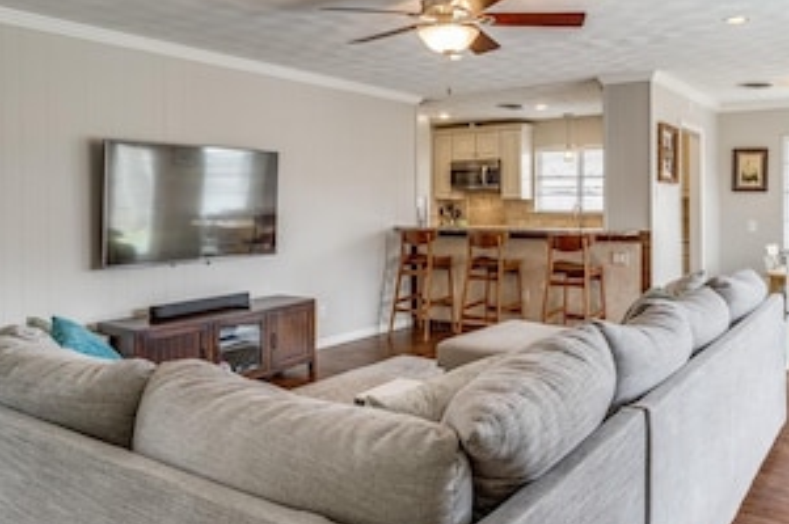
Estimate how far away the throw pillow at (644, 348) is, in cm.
205.3
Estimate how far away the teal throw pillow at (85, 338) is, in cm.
264.1
